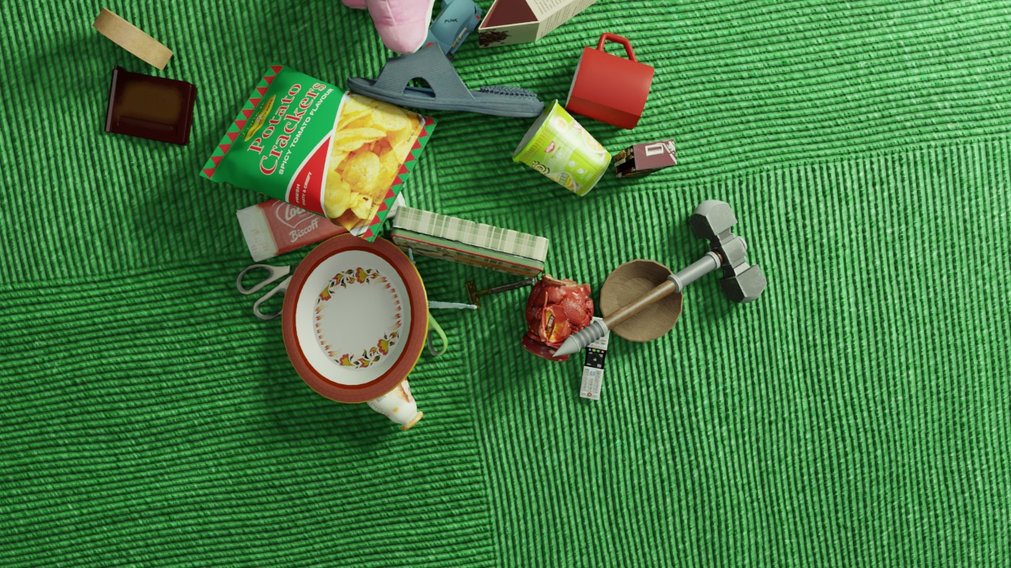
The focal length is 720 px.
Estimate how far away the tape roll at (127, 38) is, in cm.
95.3
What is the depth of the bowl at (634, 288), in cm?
102.4
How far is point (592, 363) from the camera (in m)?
1.018
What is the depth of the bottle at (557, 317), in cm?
98.9
